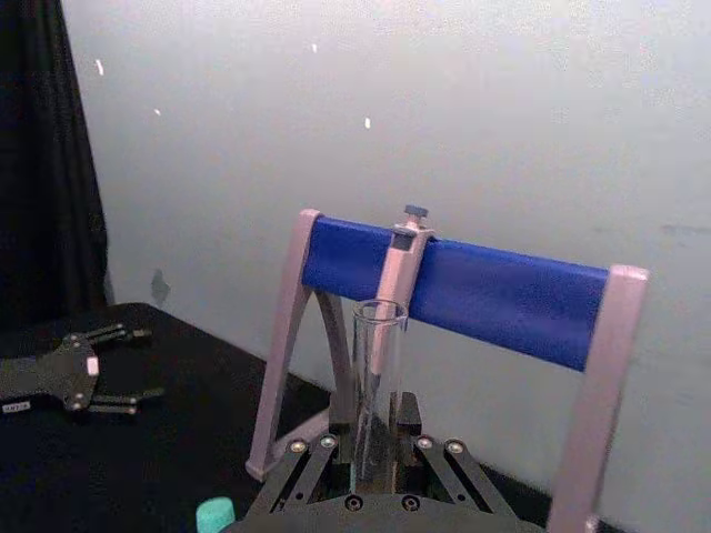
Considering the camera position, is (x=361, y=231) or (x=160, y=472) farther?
(x=160, y=472)

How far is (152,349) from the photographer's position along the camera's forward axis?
713mm

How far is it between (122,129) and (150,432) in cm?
57.7

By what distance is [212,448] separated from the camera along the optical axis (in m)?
0.49

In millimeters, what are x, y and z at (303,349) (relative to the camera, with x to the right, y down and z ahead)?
(-72, 121, 642)

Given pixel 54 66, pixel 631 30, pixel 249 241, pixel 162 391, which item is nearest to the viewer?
pixel 631 30

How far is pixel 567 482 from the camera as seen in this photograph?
11.10 inches

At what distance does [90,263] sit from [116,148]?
264 millimetres

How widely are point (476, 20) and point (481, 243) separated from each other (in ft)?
0.69

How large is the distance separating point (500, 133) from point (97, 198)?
0.85m

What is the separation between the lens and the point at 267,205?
2.056 feet

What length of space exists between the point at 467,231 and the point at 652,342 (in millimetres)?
189

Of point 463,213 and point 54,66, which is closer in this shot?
point 463,213

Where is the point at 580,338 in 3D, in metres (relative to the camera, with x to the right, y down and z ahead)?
(0.149, 0.047, 0.284)

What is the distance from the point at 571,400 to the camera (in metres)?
0.42

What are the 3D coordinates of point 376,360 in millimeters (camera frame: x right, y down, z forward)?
(7, 29, 135)

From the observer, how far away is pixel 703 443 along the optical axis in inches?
14.21

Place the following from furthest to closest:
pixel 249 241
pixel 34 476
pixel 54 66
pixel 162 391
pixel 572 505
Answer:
pixel 54 66, pixel 249 241, pixel 34 476, pixel 162 391, pixel 572 505

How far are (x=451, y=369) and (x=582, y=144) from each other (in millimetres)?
267

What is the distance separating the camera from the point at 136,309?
2.831 feet

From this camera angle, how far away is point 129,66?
0.76m

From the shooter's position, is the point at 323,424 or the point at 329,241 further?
the point at 323,424

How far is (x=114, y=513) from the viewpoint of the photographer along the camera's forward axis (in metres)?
0.40
